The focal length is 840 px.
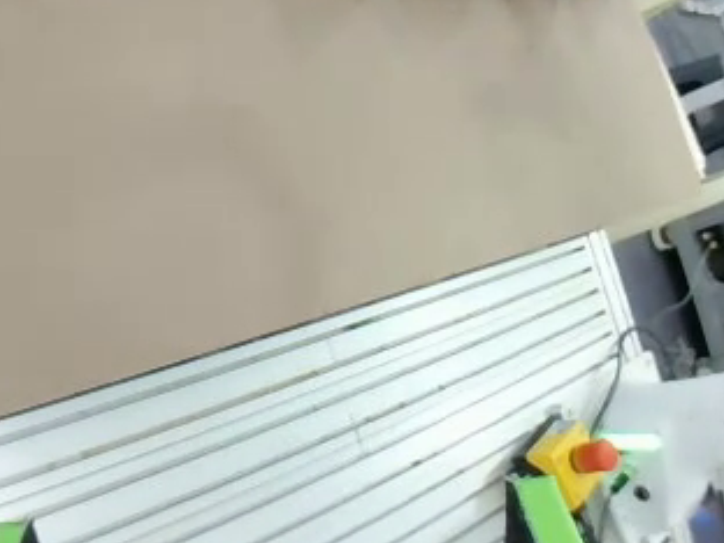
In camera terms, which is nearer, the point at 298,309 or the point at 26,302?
the point at 26,302

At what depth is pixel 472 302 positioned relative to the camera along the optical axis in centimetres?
93.0

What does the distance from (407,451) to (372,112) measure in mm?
337

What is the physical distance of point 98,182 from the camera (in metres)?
0.521

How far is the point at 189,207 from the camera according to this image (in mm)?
562

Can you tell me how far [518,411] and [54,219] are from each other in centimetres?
61.2

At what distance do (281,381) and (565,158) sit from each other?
38.5 cm

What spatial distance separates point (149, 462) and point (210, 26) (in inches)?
13.62

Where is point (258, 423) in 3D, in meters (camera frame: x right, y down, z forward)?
(-0.089, 0.133, 0.721)

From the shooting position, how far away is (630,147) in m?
0.985

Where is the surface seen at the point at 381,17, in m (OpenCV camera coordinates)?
(0.021, -0.229, 0.739)

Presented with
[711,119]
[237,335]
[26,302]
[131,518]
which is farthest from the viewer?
[711,119]

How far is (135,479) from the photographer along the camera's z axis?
0.634 m

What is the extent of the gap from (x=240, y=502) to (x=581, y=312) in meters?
0.558

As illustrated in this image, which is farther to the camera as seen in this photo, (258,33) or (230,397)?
(230,397)

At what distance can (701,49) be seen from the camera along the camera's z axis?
10.255ft

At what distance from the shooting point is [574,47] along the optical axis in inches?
37.55

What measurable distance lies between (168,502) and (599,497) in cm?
55.6

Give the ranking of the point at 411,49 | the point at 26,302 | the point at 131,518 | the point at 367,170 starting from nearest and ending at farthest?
the point at 26,302 → the point at 131,518 → the point at 367,170 → the point at 411,49

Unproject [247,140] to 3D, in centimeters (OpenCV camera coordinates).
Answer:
(-8.3, -9.6, 60.7)

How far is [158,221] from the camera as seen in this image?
0.545 m

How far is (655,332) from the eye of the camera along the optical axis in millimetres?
2605
